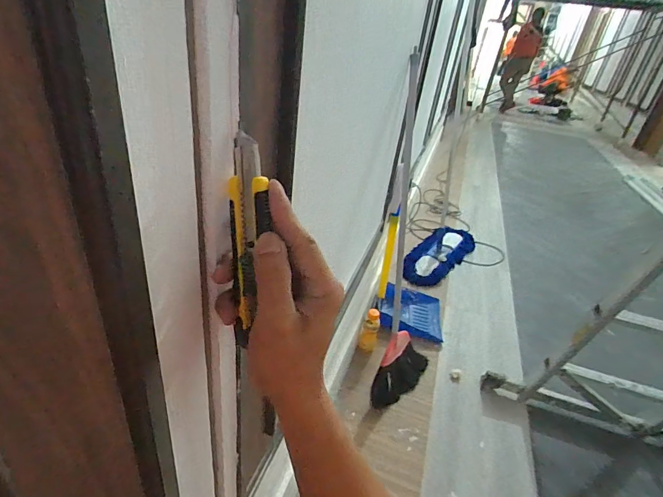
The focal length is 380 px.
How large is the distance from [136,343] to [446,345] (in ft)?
4.949

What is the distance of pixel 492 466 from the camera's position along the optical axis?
114.4 cm

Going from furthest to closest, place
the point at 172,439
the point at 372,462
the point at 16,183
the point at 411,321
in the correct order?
the point at 411,321, the point at 372,462, the point at 172,439, the point at 16,183

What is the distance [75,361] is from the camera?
0.189 meters

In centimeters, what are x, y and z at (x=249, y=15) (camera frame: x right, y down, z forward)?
(-5.9, -16.9, 27.4)

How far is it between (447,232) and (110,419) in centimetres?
227.4

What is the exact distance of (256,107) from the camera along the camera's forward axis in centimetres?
30.9

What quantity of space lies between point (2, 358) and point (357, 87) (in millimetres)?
720

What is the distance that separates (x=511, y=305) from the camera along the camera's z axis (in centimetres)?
187.3

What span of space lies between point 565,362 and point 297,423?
3.699 ft

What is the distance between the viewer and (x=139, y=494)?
0.923 ft

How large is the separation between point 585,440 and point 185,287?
5.100 ft

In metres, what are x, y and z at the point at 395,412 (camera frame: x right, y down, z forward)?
(0.213, 0.551, 1.279)

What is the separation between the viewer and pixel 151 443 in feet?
0.892

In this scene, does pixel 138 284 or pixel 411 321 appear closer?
pixel 138 284

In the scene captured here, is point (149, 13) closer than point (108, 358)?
Yes

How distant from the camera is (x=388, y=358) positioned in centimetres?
127.6

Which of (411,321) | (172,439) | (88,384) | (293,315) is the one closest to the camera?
(88,384)

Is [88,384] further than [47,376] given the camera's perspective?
Yes

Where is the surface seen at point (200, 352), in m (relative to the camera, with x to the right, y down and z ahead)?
(-0.109, 0.087, 0.313)

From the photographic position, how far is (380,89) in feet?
2.535

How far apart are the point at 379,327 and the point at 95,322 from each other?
1.277m

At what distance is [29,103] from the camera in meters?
0.135
